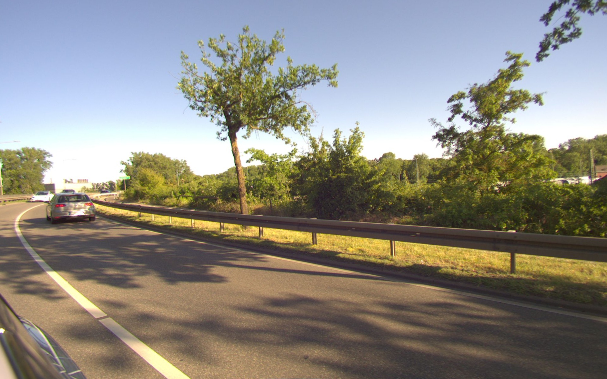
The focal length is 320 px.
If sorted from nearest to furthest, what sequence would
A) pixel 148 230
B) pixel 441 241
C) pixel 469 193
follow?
1. pixel 441 241
2. pixel 469 193
3. pixel 148 230

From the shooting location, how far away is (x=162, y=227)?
12.1 m

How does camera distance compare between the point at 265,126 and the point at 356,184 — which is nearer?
the point at 356,184

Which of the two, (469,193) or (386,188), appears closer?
(469,193)

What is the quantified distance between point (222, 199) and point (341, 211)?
8.85m

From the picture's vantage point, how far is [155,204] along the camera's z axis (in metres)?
24.9

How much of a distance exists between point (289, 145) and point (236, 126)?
3459 mm

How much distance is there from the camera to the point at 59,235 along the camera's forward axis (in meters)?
11.6

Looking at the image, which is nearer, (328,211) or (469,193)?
(469,193)

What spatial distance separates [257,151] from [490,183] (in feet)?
34.8

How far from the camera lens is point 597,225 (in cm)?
701

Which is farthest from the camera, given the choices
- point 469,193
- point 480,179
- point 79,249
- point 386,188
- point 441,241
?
point 480,179

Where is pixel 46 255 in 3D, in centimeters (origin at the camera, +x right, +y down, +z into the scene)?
(-624, 161, 780)

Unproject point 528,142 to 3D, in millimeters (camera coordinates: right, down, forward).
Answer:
(9539, -1859, 13112)

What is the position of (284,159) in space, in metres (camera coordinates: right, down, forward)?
(-0.78, -1.53, 16.89)

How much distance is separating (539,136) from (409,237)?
10.8 metres

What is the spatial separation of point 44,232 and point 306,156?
1252cm

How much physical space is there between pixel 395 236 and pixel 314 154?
41.9ft

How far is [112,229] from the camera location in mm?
13397

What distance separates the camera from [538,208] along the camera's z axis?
8.06 metres

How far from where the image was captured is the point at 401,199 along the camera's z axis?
11895 millimetres

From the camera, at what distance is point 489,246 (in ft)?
15.5

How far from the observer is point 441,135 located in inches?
592
